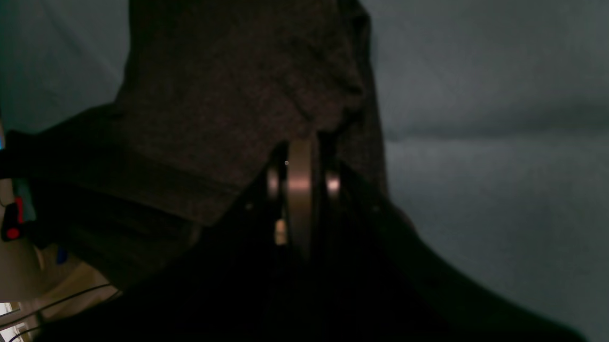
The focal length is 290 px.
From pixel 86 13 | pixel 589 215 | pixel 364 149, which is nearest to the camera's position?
pixel 589 215

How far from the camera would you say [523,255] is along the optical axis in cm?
11.1

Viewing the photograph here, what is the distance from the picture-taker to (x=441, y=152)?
123mm

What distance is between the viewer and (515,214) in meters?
0.11

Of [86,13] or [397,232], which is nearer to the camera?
[397,232]

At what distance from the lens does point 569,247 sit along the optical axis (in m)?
0.10

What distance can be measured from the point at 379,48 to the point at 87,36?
1.001 feet

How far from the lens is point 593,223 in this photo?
97 mm

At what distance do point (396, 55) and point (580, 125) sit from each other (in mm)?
71

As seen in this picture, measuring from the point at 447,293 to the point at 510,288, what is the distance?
0.296 ft

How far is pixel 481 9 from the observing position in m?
0.11

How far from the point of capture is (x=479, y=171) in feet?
0.38

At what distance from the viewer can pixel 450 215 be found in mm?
125

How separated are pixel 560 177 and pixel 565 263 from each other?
3.2 centimetres

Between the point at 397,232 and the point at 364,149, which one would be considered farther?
the point at 364,149

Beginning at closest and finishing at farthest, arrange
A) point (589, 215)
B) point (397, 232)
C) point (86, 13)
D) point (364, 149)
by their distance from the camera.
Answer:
point (397, 232) < point (589, 215) < point (364, 149) < point (86, 13)

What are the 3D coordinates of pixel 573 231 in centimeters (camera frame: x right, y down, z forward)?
(9.7, 2.2, 10.1)

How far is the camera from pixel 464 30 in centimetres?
11.0

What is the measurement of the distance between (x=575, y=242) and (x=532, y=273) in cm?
1.9

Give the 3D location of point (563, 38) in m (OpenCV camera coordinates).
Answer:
(0.086, -0.044, 0.094)

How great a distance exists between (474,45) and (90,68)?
1.125ft

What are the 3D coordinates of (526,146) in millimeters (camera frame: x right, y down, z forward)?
(82, -9, 105)

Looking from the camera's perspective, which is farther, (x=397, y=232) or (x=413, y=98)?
(x=413, y=98)
